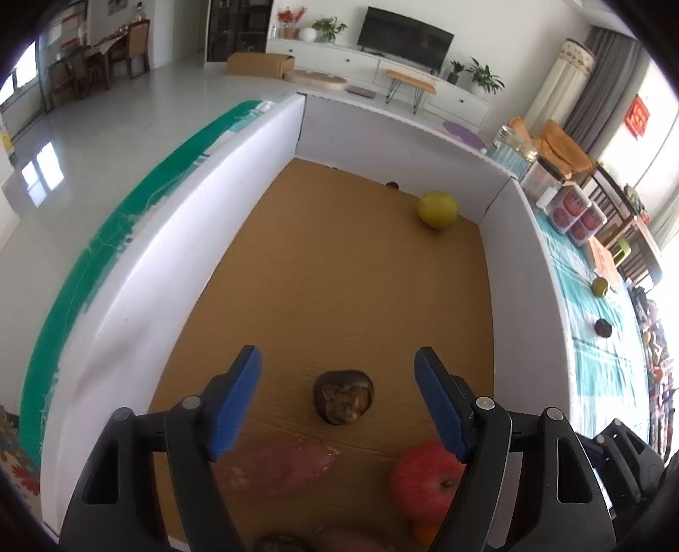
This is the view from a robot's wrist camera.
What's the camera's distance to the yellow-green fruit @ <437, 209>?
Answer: approx. 28.2 cm
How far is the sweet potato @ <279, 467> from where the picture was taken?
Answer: approx. 12.2 cm
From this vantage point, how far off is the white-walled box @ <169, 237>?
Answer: approx. 13.2 cm
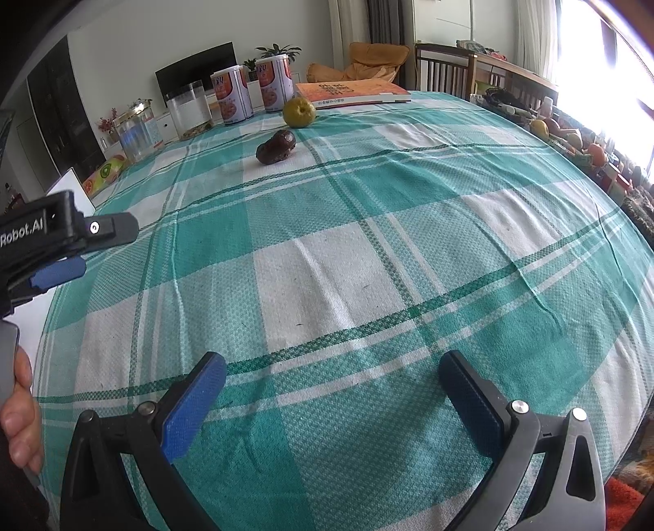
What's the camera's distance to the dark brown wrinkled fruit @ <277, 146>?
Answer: approx. 22.4 cm
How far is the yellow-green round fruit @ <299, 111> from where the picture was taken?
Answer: approx. 29.1 cm
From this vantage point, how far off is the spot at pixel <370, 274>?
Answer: approx. 14.5 cm
